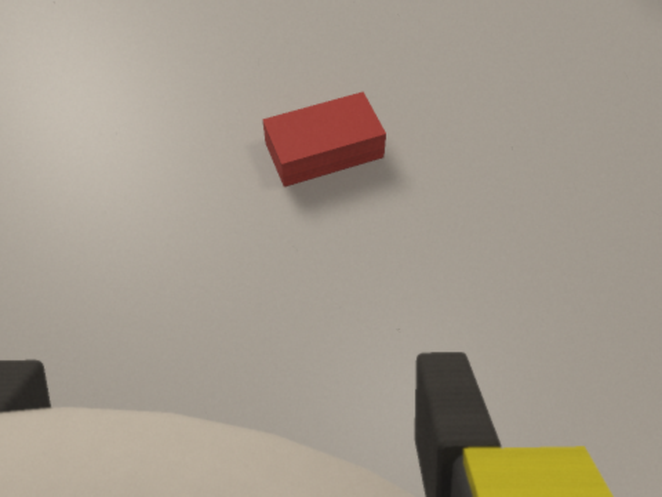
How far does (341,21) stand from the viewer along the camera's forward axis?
0.350 m

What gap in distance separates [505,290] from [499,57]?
129mm

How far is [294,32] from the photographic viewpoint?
1.135ft

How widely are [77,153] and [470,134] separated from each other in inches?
6.83

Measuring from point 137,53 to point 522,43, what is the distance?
0.188 meters

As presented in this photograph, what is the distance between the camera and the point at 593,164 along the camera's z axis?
0.302 metres

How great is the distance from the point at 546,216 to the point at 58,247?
0.653 feet

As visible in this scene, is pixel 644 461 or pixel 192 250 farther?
pixel 192 250

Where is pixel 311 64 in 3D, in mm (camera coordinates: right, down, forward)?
(-10, -88, 334)

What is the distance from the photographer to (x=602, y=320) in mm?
263

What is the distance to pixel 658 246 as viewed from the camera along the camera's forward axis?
0.919ft

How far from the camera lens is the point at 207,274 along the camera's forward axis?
27.4 cm

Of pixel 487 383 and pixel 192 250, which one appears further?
pixel 192 250

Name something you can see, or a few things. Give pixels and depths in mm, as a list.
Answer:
- block (324, 138): 289 mm

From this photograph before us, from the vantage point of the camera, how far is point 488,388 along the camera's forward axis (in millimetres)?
249

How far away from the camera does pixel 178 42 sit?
0.342 metres

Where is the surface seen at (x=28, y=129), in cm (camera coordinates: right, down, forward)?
(-13.5, -5.3, 31.3)
